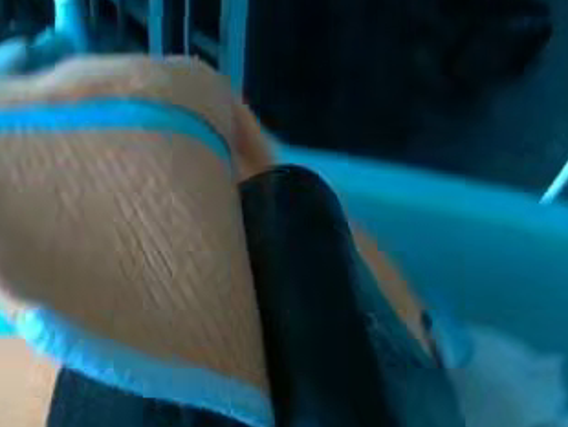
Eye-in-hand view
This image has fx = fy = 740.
Question: Of the spot at (44, 208) and the spot at (251, 59), which is a longer way from the camera?
Answer: spot at (251, 59)

Question: depth from camera for the spot at (343, 240)
Measure in cm.
Answer: 7.0

Question: Taking 3 cm as the threshold, is the spot at (195, 233) beyond it from the camera?
Answer: Yes

